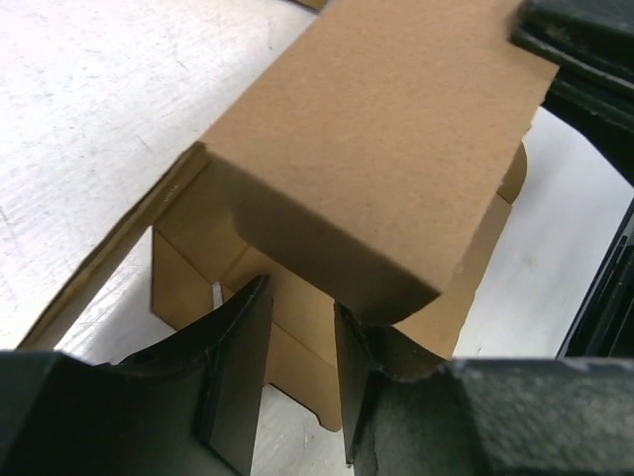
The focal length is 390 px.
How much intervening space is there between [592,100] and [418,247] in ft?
0.19

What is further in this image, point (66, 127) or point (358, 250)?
point (66, 127)

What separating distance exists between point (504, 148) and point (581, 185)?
0.33 metres

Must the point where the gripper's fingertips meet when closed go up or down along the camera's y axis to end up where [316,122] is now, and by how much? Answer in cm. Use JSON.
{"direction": "up", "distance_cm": 4.0}

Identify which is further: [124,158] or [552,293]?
[552,293]

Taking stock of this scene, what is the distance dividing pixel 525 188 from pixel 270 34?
0.732 ft

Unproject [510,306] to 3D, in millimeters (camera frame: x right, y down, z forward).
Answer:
(138, 45, 273)

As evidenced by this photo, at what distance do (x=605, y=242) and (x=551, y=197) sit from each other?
2.82 inches

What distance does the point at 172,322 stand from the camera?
18.2cm

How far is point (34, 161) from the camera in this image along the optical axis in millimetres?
175

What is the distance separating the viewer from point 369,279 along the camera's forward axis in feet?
0.25

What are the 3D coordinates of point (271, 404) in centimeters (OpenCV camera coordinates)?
(-2.1, 8.0, 19.2)

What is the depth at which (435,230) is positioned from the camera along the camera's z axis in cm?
6.8

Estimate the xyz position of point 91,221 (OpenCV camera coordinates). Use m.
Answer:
(-0.103, -0.010, 0.178)

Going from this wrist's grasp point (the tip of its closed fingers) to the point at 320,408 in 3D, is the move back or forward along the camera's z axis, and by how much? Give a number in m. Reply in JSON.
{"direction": "forward", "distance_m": 0.051}

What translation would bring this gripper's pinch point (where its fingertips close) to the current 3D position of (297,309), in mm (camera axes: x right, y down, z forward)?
(-4, 18, 54)

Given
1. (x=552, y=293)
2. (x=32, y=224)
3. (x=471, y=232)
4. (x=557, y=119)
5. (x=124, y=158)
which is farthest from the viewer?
(x=557, y=119)

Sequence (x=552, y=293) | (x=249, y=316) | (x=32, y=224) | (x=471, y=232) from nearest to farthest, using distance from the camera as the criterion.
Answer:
(x=471, y=232)
(x=249, y=316)
(x=32, y=224)
(x=552, y=293)

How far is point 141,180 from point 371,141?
0.15 meters

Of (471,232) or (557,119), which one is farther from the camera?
(557,119)

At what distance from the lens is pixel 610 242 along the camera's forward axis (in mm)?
339

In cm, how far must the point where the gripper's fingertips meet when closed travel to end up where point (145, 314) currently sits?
8.0

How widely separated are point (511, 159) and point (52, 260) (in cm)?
18.1

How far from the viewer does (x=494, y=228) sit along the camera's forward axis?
11.08 inches

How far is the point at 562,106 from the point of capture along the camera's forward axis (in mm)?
91

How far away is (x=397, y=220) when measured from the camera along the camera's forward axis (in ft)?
0.22

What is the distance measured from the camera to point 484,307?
26.3 centimetres
